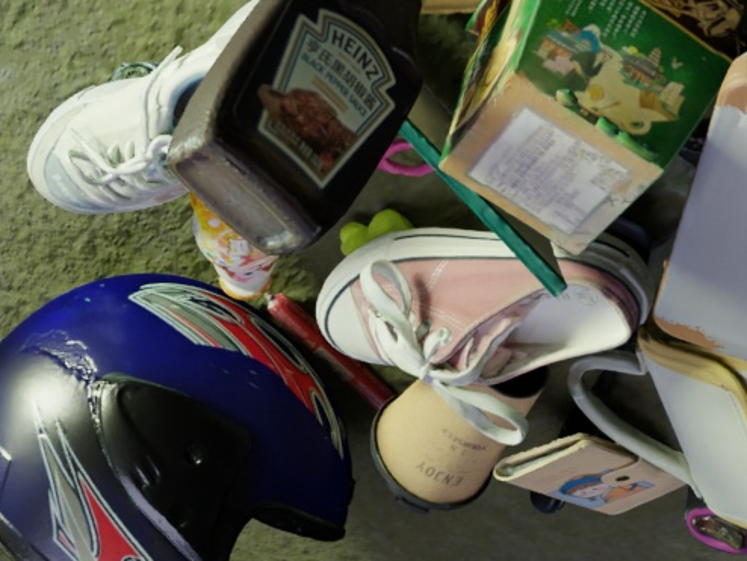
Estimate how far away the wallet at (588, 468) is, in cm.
92.6
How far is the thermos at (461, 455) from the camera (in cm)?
93.3
